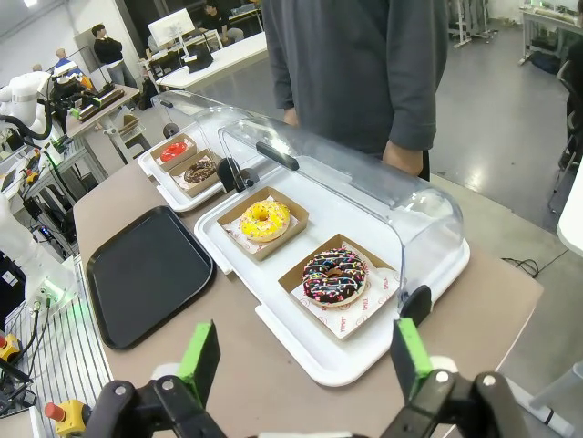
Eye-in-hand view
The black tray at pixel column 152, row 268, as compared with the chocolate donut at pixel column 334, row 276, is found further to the left in the image.
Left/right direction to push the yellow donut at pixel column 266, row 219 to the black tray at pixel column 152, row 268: left.
